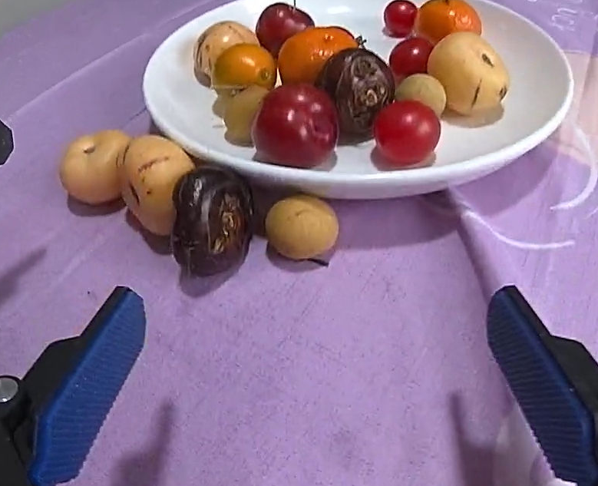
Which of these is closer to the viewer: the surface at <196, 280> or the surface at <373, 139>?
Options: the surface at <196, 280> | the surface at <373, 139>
the surface at <196, 280>
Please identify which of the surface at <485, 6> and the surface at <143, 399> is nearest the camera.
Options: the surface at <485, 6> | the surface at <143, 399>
the surface at <143, 399>
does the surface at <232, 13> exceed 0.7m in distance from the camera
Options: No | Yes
No
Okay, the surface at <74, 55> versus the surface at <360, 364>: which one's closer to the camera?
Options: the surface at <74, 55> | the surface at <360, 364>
the surface at <360, 364>
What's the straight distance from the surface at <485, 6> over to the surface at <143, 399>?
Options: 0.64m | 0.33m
0.33m
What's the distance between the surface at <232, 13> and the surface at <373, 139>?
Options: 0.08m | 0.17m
0.17m
